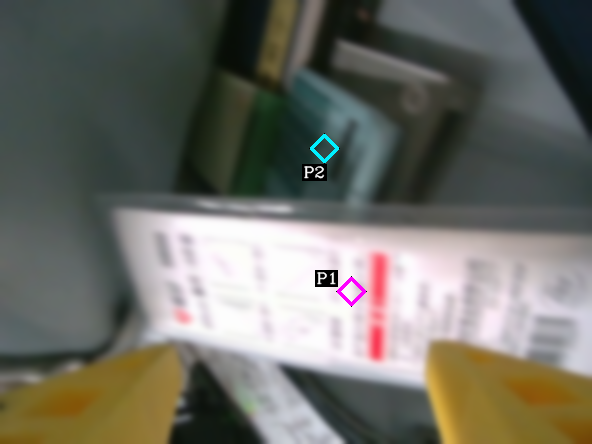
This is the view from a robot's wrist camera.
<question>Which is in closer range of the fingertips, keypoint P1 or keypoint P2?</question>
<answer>keypoint P1</answer>
